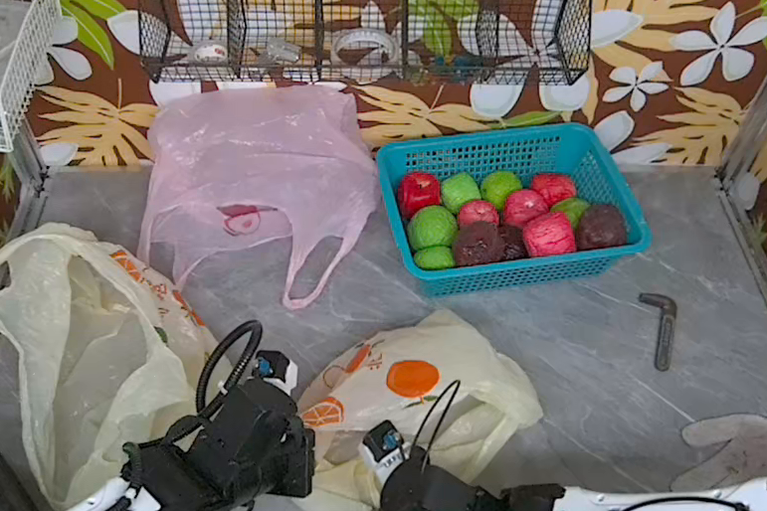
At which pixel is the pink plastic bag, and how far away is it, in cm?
(308, 155), 109.6 cm
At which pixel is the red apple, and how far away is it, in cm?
(416, 189), 111.2 cm
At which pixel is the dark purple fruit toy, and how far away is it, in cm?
(480, 242), 99.3 cm
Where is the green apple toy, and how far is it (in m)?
(497, 186), 1.133 m
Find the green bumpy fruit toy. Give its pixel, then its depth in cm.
(460, 190), 111.9 cm
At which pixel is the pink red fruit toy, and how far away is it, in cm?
(477, 210), 108.9 cm
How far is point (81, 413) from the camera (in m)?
0.935
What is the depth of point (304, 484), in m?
0.743
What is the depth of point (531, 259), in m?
1.014
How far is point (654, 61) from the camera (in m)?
1.105
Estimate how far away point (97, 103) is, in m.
1.155
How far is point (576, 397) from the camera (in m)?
0.968
